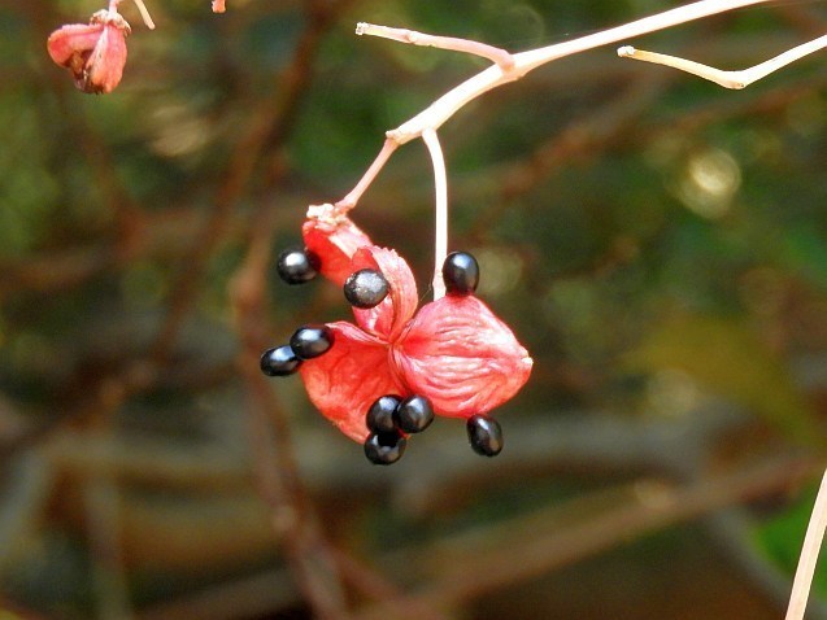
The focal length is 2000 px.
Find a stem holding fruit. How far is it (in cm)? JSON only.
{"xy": [440, 209], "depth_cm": 22.6}
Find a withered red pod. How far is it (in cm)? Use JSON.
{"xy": [92, 51], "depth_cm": 24.0}
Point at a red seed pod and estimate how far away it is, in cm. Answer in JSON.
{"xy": [410, 348], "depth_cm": 24.1}
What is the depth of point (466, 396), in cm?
23.6
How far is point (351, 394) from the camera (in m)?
0.25
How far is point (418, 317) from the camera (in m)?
0.24
